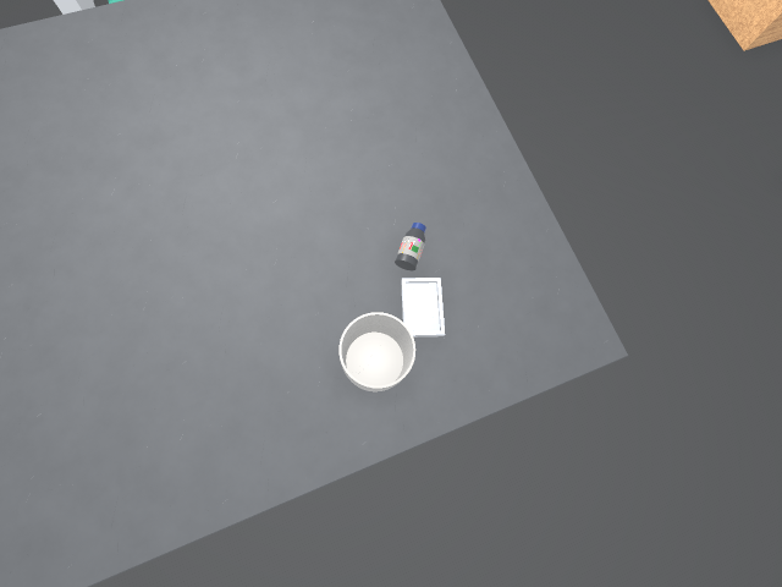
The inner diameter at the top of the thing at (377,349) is 4.9 inches.
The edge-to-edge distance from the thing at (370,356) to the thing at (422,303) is 0.5 inches.
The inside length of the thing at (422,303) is 4.1 inches.
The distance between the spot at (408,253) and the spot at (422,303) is 4.1 inches.
